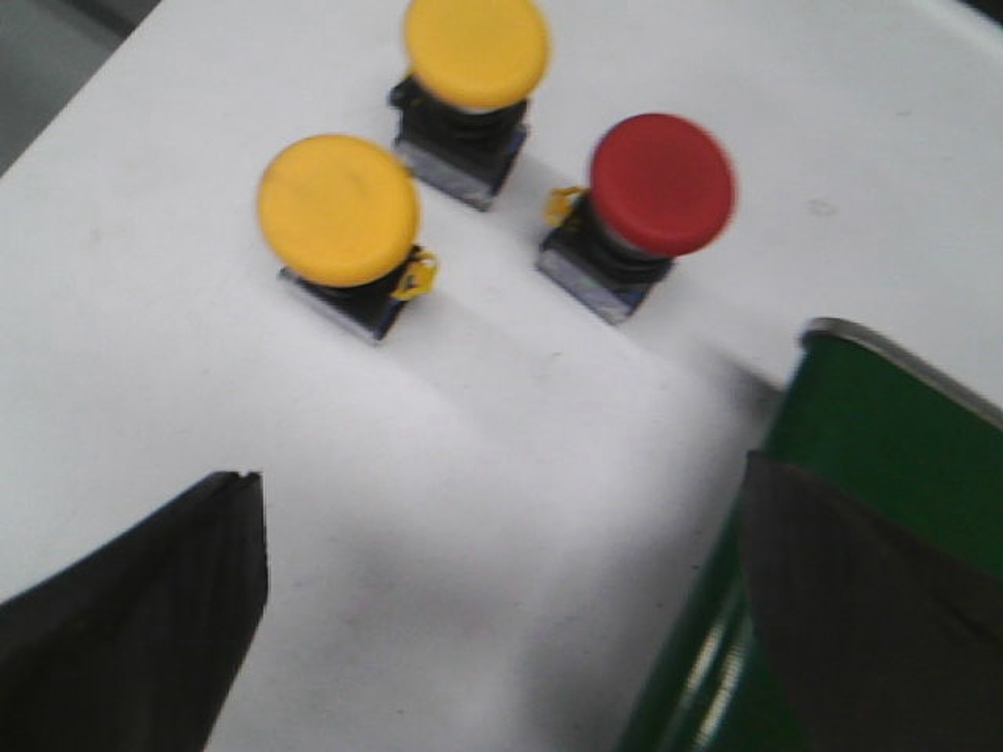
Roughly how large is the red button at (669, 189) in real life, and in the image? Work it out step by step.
Physical span: about 3.8 cm
Edge pixels: (601, 143), (723, 225)
Span in the image = sqrt((723 - 601)^2 + (225 - 143)^2) = 147 px
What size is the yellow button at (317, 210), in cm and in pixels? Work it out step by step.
Physical span: about 3.7 cm
Edge pixels: (259, 210), (417, 210)
Span in the image = 417 - 259 = 158 px
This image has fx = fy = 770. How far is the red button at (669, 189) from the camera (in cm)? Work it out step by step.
Distance from the camera = focal length * physical span / span in the image = 770 * 3.8 / 147 = 19.9 cm
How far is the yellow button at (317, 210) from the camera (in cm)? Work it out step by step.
Distance from the camera = focal length * physical span / span in the image = 770 * 3.7 / 158 = 18.0 cm
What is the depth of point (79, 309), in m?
0.24
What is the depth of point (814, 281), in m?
0.28
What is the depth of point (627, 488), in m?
0.25
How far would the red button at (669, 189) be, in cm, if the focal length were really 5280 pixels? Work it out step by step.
Distance from the camera = focal length * physical span / span in the image = 5280 * 3.8 / 147 = 136.5 cm
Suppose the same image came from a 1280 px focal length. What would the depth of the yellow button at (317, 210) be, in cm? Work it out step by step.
Distance from the camera = focal length * physical span / span in the image = 1280 * 3.7 / 158 = 30.0 cm
